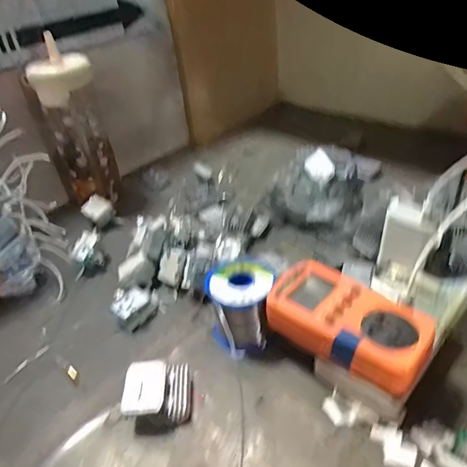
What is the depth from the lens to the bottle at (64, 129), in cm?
58.5
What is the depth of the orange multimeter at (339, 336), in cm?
34.5
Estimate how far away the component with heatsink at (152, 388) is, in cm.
35.4
